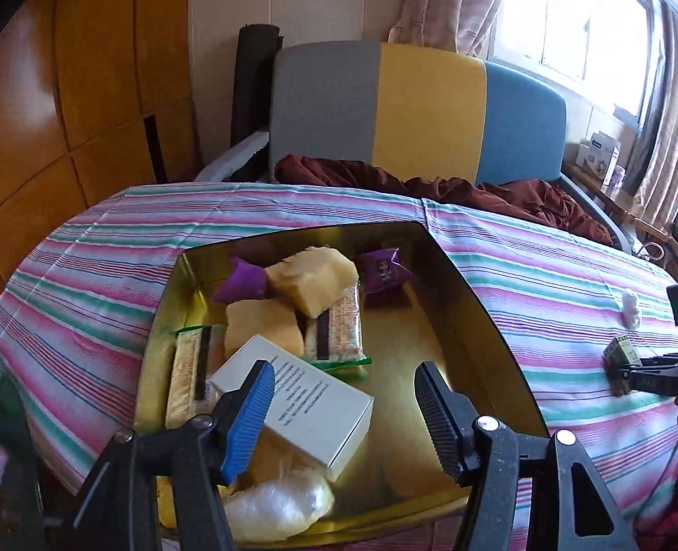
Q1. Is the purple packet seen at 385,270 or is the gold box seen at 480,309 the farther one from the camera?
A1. The purple packet.

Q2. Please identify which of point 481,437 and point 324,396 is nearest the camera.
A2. Point 481,437.

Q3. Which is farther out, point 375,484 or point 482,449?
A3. Point 375,484.

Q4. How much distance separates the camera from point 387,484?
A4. 0.160 m.

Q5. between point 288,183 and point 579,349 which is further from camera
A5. Point 288,183.

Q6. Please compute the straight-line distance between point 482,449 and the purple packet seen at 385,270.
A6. 0.236 m.

